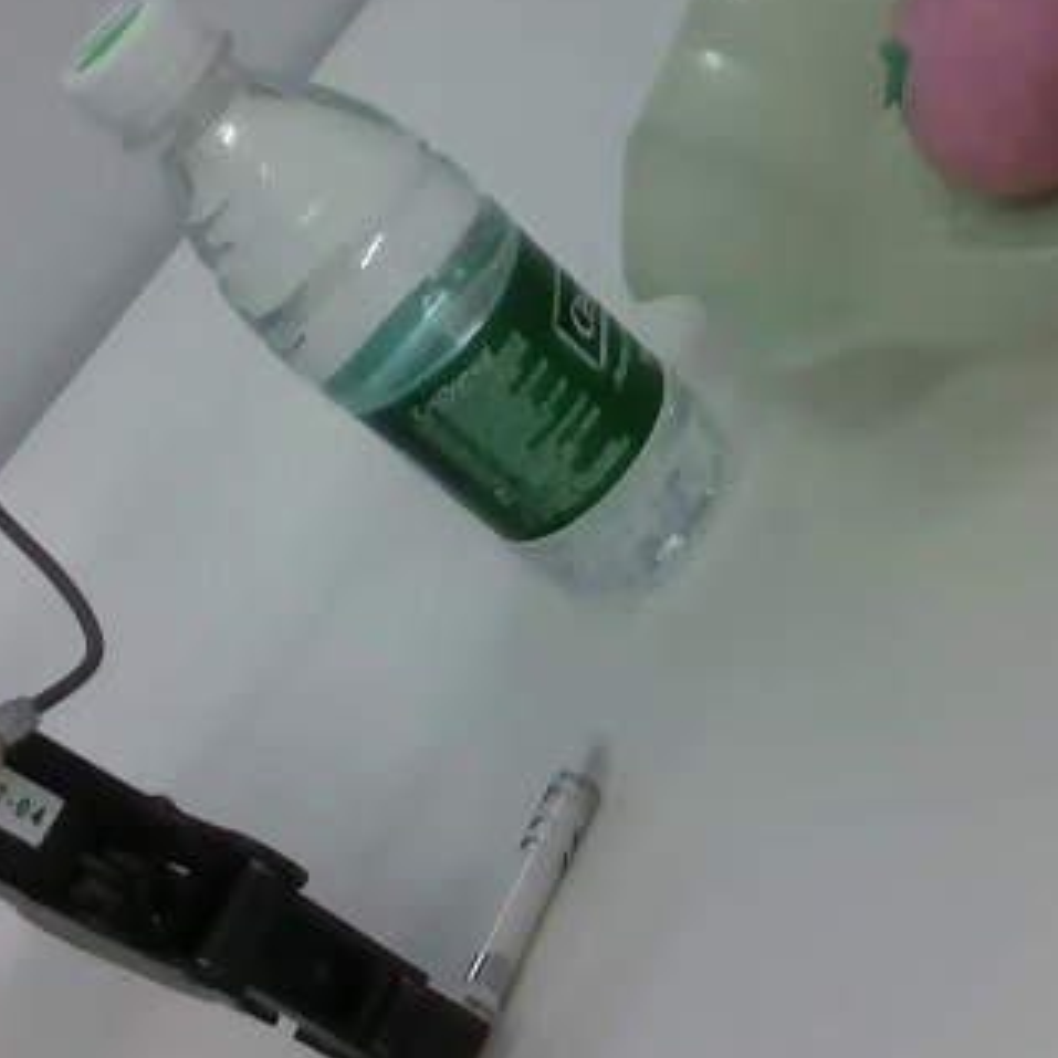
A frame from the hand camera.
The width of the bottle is 0.06m.
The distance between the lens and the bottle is 0.44m.
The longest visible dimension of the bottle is 0.18m.
